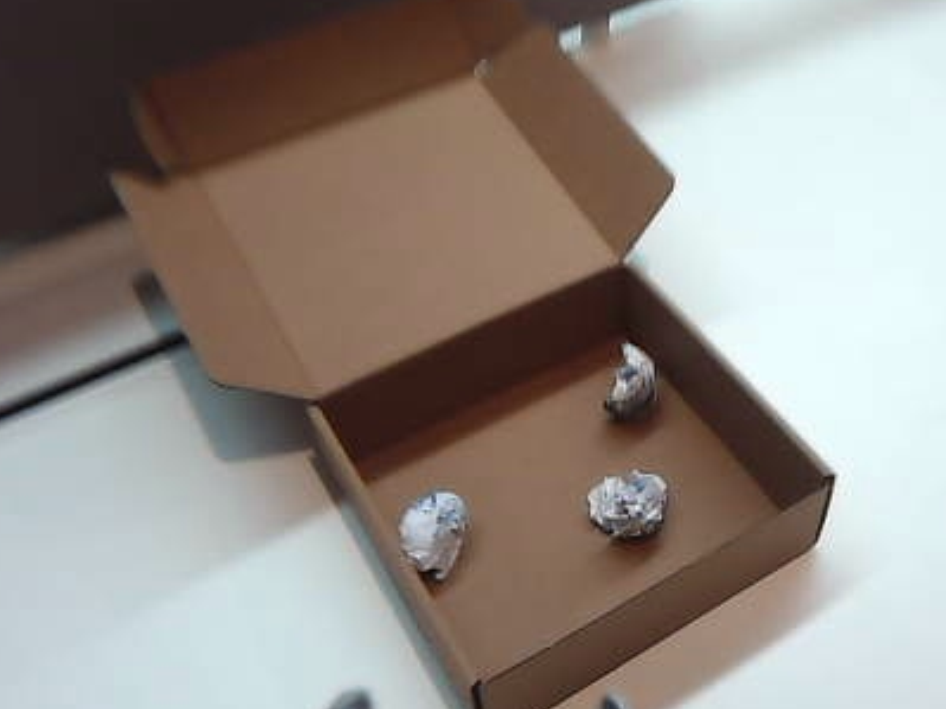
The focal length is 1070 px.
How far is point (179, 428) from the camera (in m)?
0.629
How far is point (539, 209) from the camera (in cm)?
65.1
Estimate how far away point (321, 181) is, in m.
0.654
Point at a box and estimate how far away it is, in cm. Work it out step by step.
Position in the image: (397, 209)
Opposite edges: (311, 418), (661, 203)
Apparent size = √((661 − 311)² + (418 − 203)²) = 411 px
Actual size ≈ 23.1 cm
Depth = focal length × actual size ÷ apparent size = 1070 × 23.1 ÷ 411 = 60.1 cm
